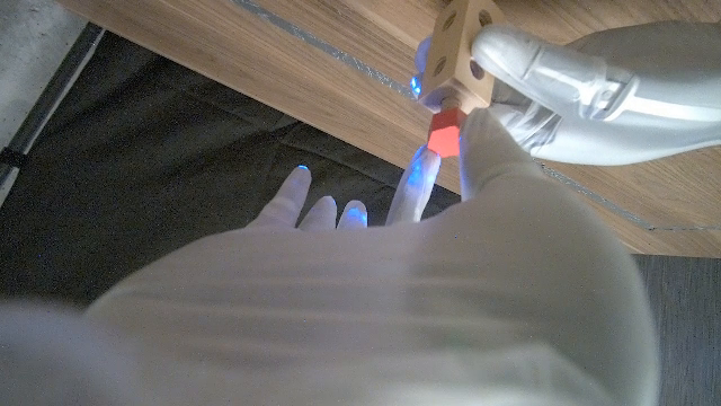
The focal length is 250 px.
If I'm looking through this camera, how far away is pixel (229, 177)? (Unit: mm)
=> 540
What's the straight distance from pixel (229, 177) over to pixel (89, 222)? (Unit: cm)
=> 24.5
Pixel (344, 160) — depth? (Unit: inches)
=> 24.5
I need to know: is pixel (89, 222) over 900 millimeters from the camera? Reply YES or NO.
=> NO
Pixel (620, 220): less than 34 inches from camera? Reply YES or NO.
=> YES
